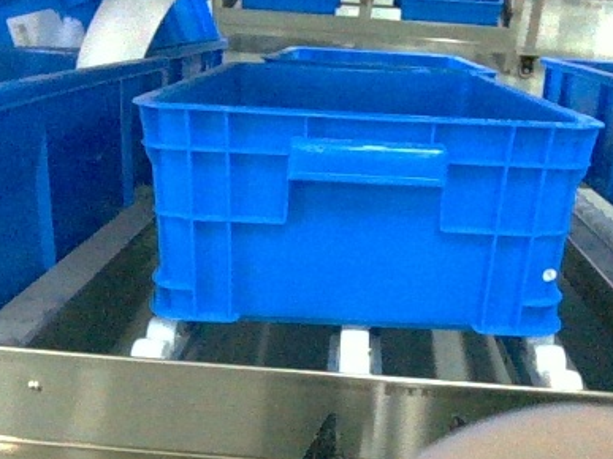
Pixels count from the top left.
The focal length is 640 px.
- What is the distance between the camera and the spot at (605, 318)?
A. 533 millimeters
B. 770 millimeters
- A.
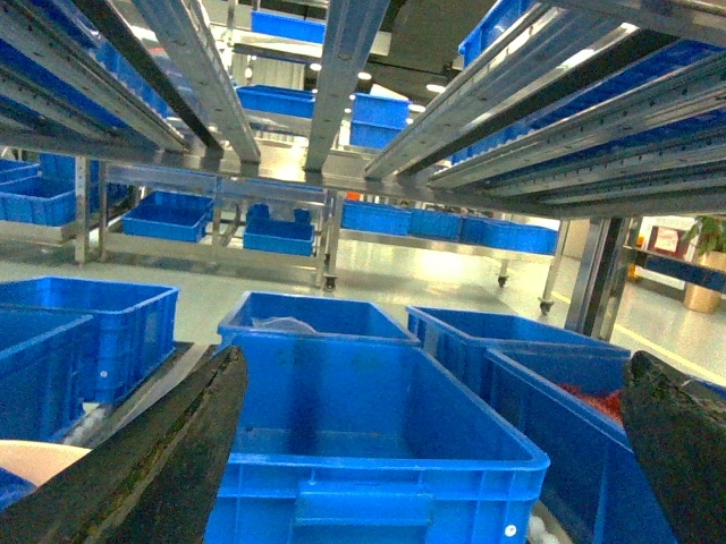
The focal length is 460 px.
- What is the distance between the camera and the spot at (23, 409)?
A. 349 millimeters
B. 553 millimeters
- B.
